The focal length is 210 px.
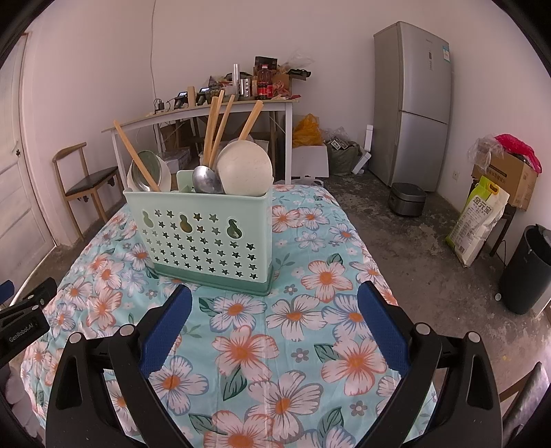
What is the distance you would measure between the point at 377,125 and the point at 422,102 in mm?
594

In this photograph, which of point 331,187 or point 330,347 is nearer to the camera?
point 330,347

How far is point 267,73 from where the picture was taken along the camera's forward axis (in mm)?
1161

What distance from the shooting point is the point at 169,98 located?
1.896 meters

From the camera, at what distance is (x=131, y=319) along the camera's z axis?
0.205 metres

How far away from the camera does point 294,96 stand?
136.8 cm

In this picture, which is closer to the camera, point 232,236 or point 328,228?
point 232,236

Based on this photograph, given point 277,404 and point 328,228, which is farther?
point 328,228

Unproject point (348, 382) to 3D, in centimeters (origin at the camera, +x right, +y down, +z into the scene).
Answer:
(7.4, 15.1, 15.8)

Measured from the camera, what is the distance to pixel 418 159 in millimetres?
1507

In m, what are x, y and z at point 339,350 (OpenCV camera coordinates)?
(0.070, 0.129, 0.189)

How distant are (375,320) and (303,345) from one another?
5.60 inches

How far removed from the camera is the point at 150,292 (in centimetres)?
24.7

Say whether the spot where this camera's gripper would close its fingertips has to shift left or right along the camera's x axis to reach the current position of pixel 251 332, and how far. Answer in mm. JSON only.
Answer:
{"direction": "left", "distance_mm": 24}

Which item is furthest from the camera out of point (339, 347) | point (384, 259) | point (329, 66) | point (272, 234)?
point (329, 66)

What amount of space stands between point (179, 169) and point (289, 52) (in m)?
1.614

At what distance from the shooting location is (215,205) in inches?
7.78

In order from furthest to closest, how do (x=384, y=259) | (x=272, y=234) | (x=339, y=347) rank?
(x=384, y=259)
(x=272, y=234)
(x=339, y=347)

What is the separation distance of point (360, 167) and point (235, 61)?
171.5 centimetres

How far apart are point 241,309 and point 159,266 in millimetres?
141

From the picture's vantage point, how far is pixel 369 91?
172.0 centimetres

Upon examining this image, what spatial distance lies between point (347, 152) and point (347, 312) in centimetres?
190.5

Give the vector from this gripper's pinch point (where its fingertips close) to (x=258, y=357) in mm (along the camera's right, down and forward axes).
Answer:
(-16, 96, 59)

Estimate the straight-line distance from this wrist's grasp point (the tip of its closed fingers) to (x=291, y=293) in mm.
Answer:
142

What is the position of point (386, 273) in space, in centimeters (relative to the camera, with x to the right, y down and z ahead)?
(56.4, 22.7, 92.9)

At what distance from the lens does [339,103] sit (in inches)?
72.10

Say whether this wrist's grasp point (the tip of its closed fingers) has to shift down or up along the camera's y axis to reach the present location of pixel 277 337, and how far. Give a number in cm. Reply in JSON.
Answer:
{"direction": "down", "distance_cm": 8.1}
